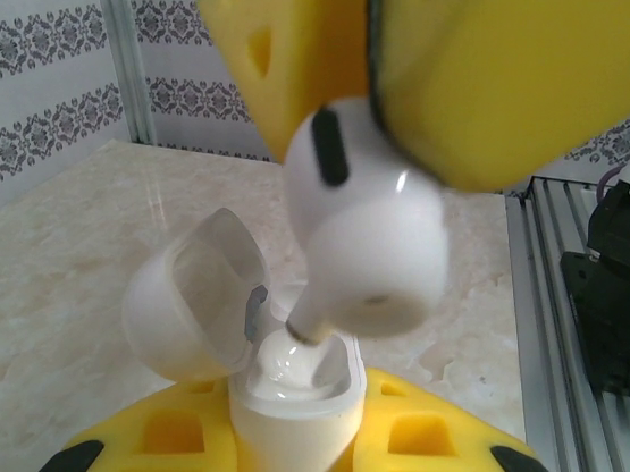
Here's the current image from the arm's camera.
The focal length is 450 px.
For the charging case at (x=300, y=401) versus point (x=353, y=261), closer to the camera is point (x=353, y=261).
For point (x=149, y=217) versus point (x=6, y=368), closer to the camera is point (x=6, y=368).
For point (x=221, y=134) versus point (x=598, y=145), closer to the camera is point (x=598, y=145).
